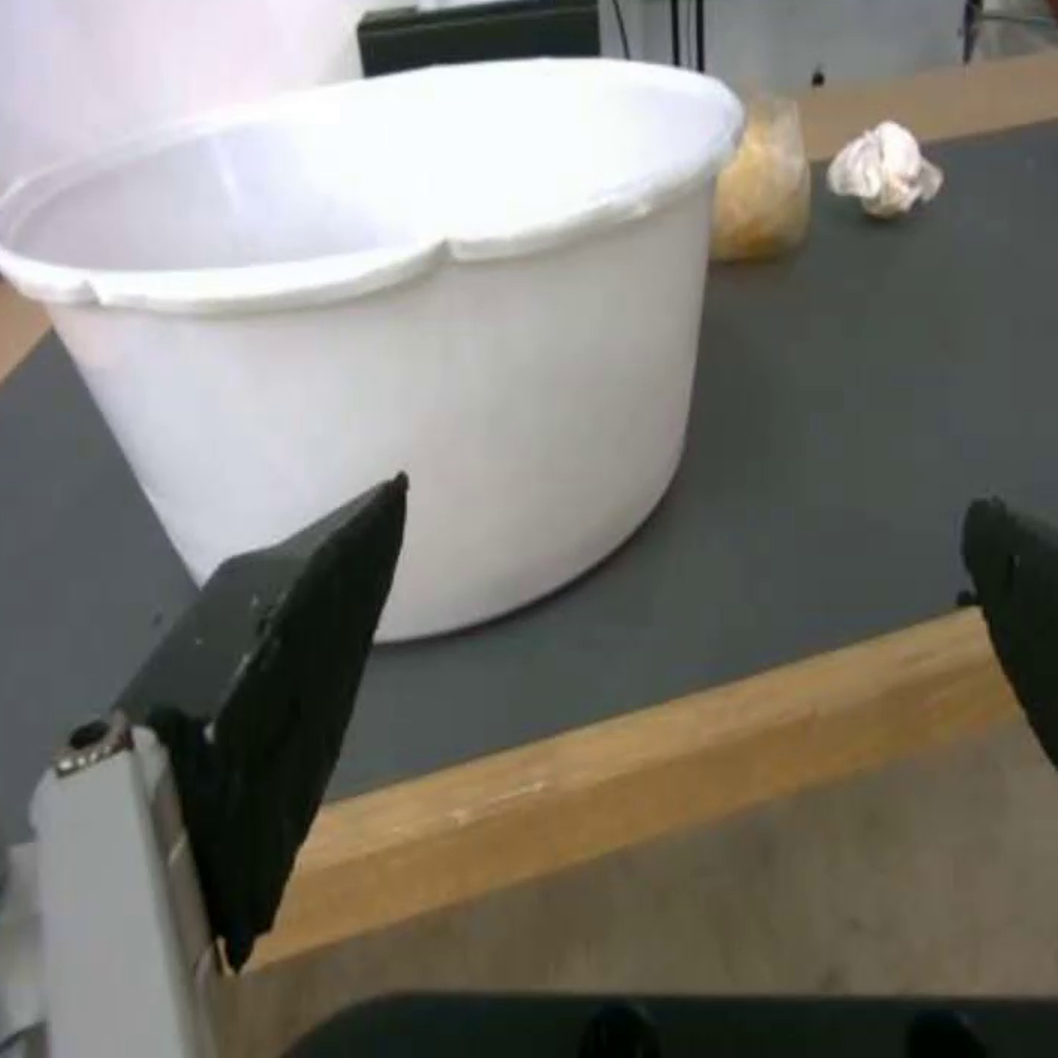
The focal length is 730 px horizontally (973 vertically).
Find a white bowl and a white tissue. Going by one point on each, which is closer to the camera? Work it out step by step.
White bowl: pixel (430, 274), depth ≈ 15.2 cm
White tissue: pixel (883, 169), depth ≈ 43.4 cm
Comparison: 15.2 < 43.4
Closer: white bowl
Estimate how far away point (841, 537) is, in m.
0.232
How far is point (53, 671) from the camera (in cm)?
21.4
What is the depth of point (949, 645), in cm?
19.8
